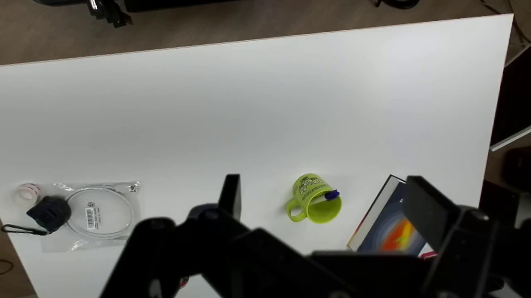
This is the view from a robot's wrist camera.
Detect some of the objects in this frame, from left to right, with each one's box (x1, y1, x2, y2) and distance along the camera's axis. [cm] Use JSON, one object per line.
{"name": "white tape roll", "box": [12, 183, 41, 207], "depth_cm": 58.9}
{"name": "green mug", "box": [286, 173, 341, 224], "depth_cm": 69.8}
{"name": "blue marker", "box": [324, 189, 340, 201], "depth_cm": 66.5}
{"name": "book", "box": [347, 175, 426, 256], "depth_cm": 83.2}

